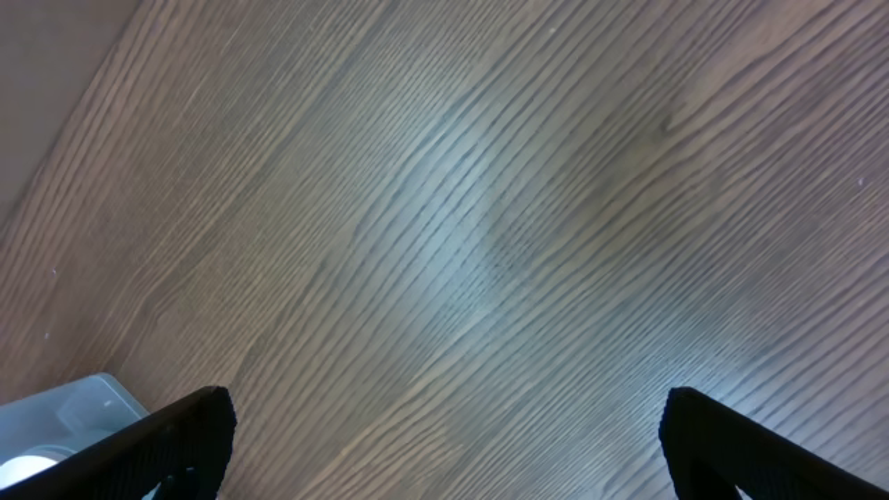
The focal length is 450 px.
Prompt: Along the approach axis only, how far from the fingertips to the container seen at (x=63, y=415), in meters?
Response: approximately 0.215 meters

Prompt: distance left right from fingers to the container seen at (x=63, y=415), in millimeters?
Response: 325 millimeters to the left

